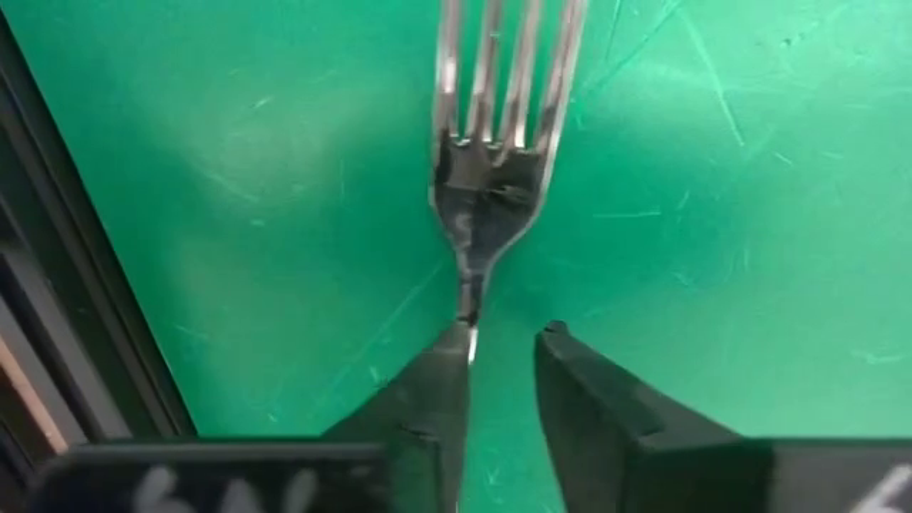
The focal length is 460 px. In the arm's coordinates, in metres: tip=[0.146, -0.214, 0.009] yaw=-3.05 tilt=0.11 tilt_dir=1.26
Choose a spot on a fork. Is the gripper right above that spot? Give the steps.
Fork: pixel (489, 194)
Spot straight below the gripper: (499, 286)
Offset right in the picture ≈ -0.004 m
Offset up in the picture ≈ 0.030 m
Picture right, in the arm's axes = (cos(yaw), sin(yaw)) = (cos(-3.05), sin(-3.05)) = (-0.996, -0.091)
Picture up, in the arm's axes = (-sin(yaw), cos(yaw)) = (0.091, -0.996)
Move = offset right · picture right + offset up · picture up = -0.004 · (-0.996, -0.091) + 0.030 · (0.091, -0.996) = (0.007, -0.030) m
Goal = tip + move = (0.146, -0.214) + (0.007, -0.030) = (0.153, -0.244) m
Length of the move = √(0.007² + (-0.030)²) = 0.031 m
Lined up (within 0.02 m)? 0.031 ≥ 0.02, so no
